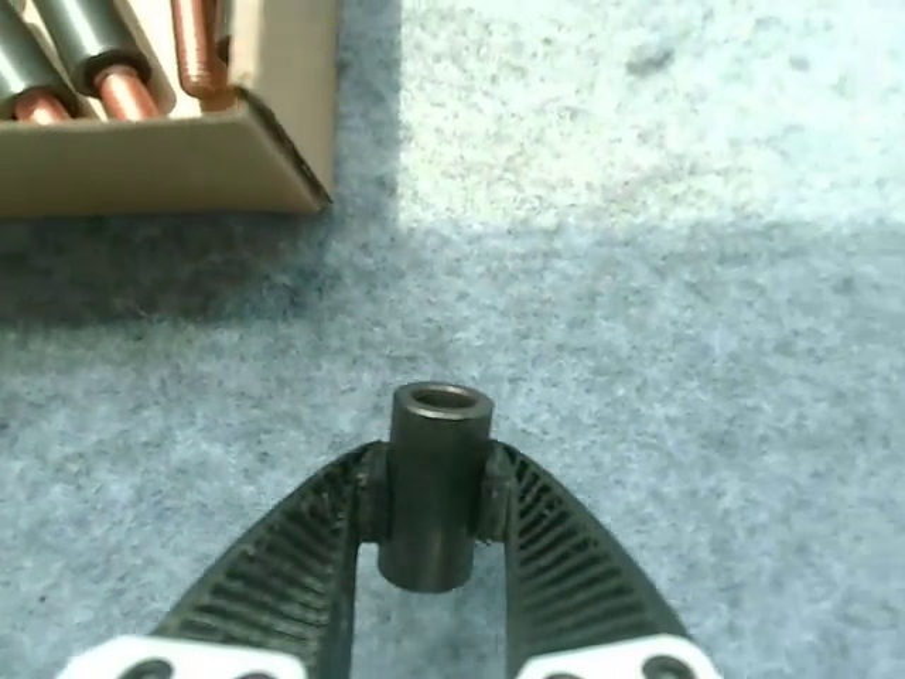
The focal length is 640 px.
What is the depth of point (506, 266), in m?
0.151
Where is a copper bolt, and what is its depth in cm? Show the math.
Position in the image: (123, 95)
Edge pixels: (105, 107), (145, 85)
Span in the image = sqrt((145 - 105)^2 + (107 - 85)^2) = 46 px
Real span ≈ 1.0 cm
Distance = focal length * real span / span in the image = 640 * 1.0 / 46 = 13.9 cm
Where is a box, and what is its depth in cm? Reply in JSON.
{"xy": [259, 156], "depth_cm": 11.9}
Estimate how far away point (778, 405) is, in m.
0.144
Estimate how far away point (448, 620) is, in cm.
14.1
